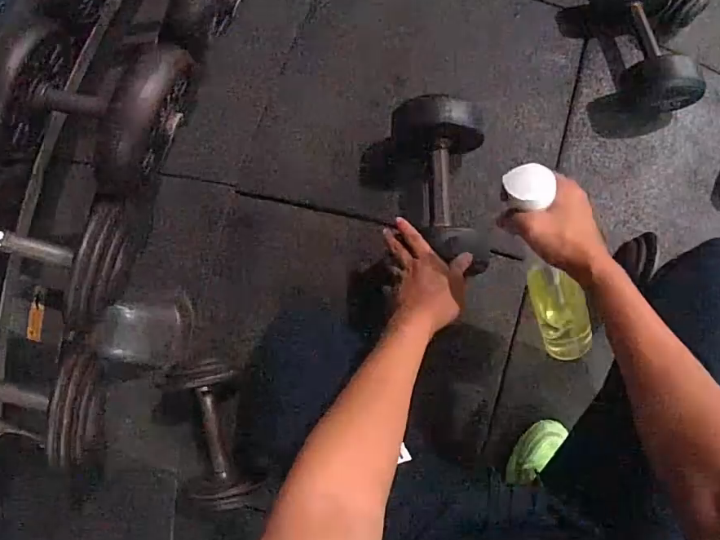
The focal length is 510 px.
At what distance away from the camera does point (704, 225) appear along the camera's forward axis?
716mm

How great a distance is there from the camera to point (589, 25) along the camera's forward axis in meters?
0.785

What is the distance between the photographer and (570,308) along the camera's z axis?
1.971 feet

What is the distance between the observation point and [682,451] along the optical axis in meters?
0.318

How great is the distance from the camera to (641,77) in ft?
2.492

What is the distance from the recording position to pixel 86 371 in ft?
1.825

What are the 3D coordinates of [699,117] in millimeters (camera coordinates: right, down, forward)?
(596, -316, 749)

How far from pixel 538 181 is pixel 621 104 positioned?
44.6 cm

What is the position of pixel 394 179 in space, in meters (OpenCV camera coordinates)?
(0.051, -0.145, 0.798)

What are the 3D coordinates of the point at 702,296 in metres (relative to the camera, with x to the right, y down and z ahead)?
(0.353, 0.015, 0.439)

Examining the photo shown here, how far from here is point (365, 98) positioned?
0.821 m

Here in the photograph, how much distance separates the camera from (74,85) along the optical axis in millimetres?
657

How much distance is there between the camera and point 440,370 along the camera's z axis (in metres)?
0.671
